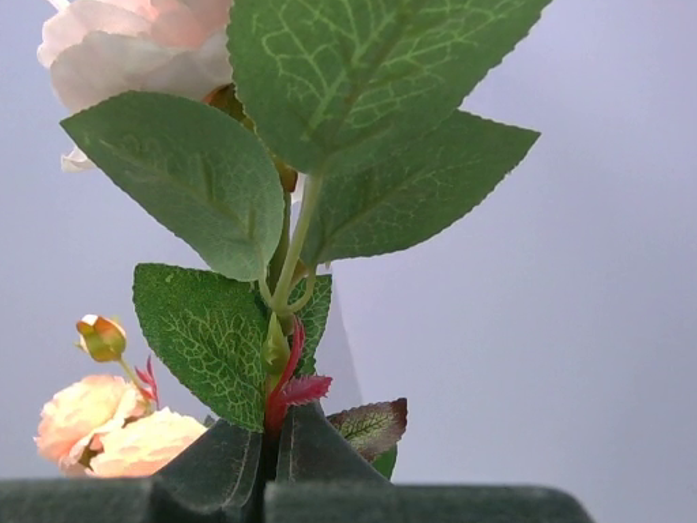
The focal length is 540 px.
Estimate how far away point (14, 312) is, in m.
0.53
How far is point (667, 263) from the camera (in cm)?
34.3
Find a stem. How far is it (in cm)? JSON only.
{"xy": [315, 181], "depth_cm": 9.3}
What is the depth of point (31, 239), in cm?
53.0
